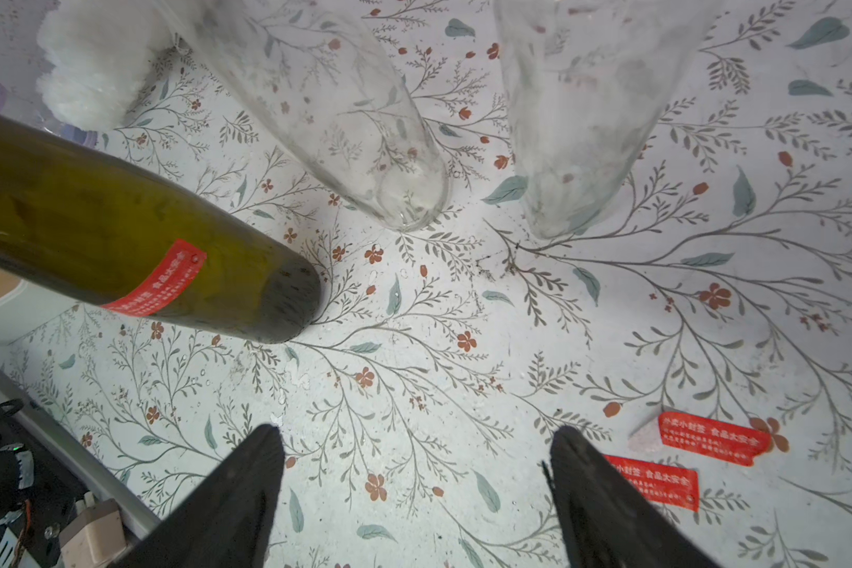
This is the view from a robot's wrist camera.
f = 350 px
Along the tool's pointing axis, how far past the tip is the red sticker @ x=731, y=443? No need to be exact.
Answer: 8 centimeters
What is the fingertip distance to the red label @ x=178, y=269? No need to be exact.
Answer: 17 centimeters
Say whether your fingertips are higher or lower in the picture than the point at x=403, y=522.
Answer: higher
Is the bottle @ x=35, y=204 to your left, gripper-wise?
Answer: yes
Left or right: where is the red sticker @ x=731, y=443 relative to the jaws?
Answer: right
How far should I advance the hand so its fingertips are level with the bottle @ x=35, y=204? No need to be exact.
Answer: 8 centimeters
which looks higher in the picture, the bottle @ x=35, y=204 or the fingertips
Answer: the bottle @ x=35, y=204
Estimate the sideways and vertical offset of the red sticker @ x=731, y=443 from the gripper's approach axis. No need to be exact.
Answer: right 19 centimeters and down 10 centimeters
